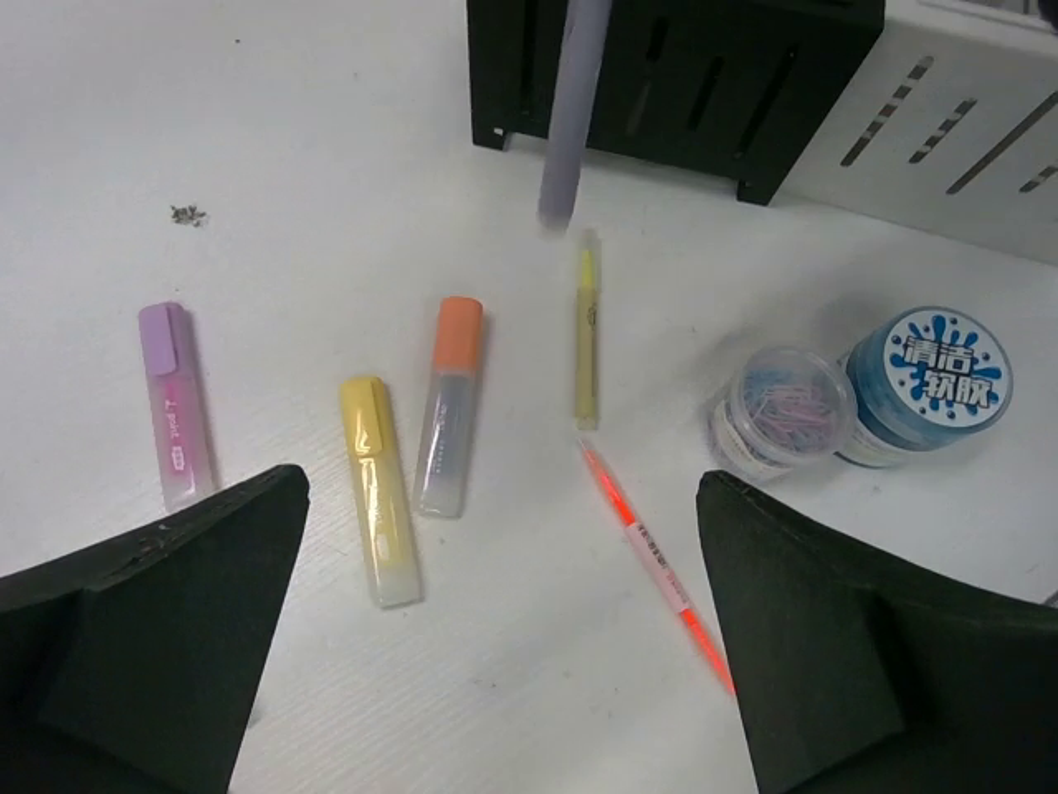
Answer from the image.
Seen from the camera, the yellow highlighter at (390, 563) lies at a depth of 31.1 cm.
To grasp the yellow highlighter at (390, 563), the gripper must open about 2.3 cm.
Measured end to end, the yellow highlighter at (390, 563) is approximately 11.5 cm.
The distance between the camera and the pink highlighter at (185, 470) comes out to 32.0 cm.
